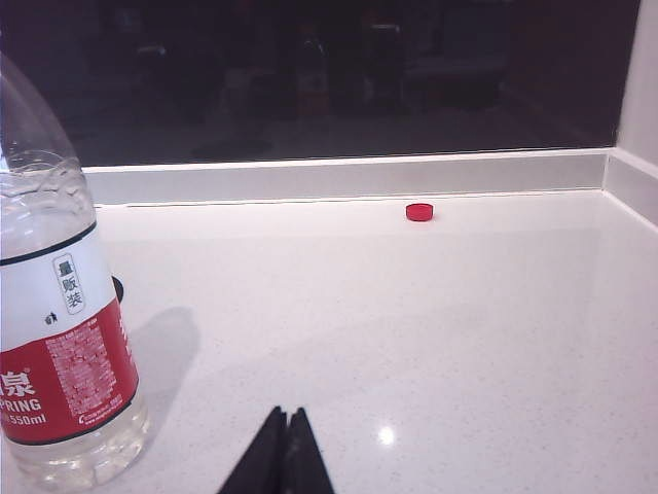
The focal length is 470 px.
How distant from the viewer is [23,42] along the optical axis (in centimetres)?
61.2

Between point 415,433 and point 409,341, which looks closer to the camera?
point 415,433

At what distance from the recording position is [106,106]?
0.641 meters

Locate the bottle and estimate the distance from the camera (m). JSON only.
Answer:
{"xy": [62, 310], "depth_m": 0.201}

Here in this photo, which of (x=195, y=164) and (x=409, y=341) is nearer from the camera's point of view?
(x=409, y=341)

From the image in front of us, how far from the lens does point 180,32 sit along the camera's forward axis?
0.600 meters

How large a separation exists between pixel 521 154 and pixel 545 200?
68 mm

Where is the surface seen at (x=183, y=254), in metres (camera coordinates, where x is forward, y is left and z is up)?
(0.506, 0.164, -0.010)

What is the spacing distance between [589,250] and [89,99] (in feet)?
2.106

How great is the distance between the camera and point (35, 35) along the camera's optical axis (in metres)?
0.607

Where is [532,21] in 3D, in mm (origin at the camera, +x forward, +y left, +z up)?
(578, -243, 276)

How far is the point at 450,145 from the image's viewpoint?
0.645 metres

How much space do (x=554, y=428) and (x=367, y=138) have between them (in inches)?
18.41

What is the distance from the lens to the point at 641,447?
240mm

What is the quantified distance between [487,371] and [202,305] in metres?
0.237

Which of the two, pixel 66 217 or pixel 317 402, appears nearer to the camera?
pixel 66 217

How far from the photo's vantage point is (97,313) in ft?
0.699

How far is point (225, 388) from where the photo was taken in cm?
30.0
